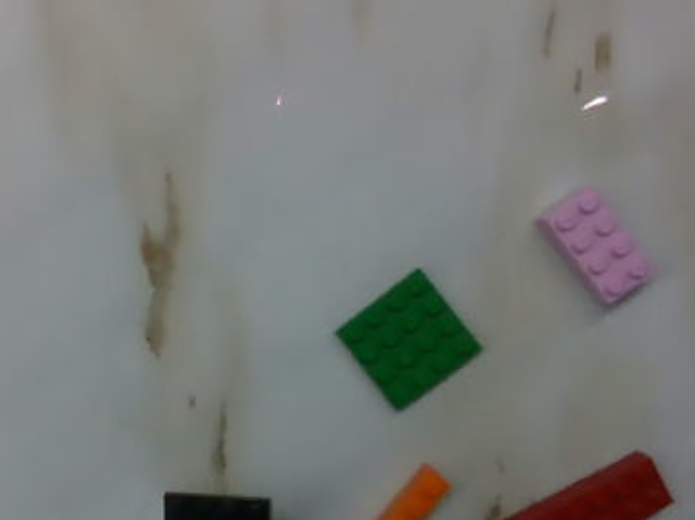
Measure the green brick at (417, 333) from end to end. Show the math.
True size ≈ 3.1 cm
Edge pixels: (367, 373), (450, 309)
Size in the image = √((450 - 367)² + (373 - 309)²) = 105 px
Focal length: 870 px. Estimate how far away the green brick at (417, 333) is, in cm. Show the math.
Distance from the camera = focal length · true size / size in the image = 870 · 3.1 / 105 = 25.7 cm
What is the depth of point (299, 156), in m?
0.27
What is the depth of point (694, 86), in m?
0.26
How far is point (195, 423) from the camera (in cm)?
27.4
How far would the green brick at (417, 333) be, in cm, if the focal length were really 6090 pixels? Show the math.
Distance from the camera = focal length · true size / size in the image = 6090 · 3.1 / 105 = 179.8 cm
